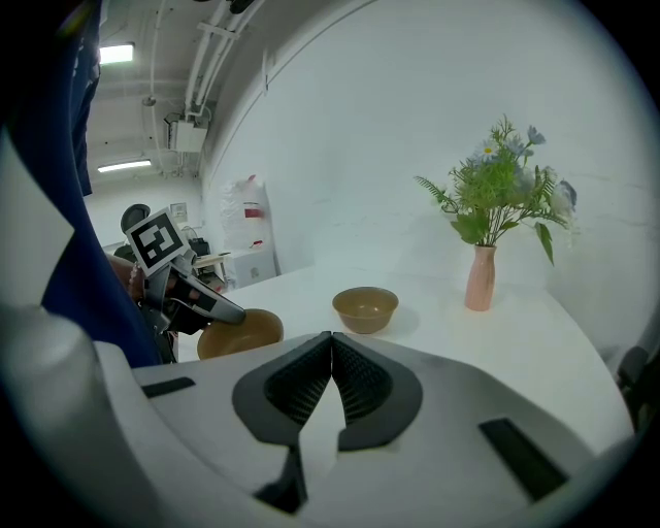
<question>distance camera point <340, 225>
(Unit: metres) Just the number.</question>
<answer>0.647</answer>
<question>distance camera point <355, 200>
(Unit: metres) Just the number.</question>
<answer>0.575</answer>
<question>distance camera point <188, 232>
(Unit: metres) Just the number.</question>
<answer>3.473</answer>
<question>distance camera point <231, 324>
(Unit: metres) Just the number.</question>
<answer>0.201</answer>
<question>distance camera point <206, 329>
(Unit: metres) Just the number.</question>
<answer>0.174</answer>
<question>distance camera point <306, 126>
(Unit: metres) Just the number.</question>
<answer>0.646</answer>
